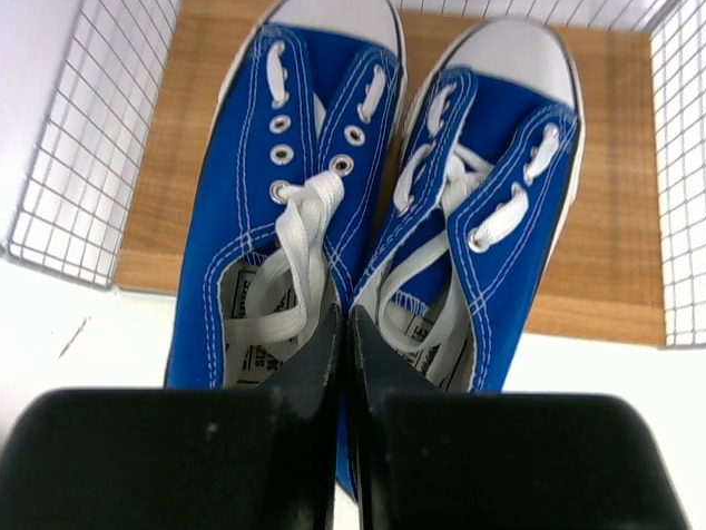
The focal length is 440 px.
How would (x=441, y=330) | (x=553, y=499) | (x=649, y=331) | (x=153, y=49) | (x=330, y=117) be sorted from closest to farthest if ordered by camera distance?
(x=553, y=499) → (x=441, y=330) → (x=330, y=117) → (x=649, y=331) → (x=153, y=49)

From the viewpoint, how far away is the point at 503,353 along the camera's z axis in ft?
0.56

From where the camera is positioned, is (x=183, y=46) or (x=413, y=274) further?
(x=183, y=46)

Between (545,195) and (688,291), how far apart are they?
9.8cm

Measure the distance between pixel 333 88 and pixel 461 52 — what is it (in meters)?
0.07

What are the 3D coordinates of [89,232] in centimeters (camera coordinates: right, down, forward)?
(-12.9, -1.6, 21.3)

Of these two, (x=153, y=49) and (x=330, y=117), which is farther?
(x=153, y=49)

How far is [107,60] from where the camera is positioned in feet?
0.76

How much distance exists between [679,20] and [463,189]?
18.6 centimetres

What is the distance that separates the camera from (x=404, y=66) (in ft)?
0.72

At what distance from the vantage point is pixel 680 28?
24.3cm

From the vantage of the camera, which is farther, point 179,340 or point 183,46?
point 183,46

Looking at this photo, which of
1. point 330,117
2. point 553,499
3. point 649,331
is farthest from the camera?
point 649,331

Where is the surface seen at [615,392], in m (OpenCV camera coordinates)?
(0.137, 0.066, 0.225)

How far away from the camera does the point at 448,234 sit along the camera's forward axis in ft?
0.57

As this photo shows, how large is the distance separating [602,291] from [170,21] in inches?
11.34

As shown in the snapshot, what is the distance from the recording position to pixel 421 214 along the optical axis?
0.17 meters

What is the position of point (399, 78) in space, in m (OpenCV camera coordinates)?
(0.023, -0.091, 0.214)

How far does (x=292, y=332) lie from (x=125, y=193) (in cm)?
13.5

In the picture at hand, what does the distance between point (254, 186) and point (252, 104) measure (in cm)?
4.3

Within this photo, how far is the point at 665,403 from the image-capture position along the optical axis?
0.731 ft

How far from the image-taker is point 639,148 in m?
0.24

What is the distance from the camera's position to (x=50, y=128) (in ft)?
0.63
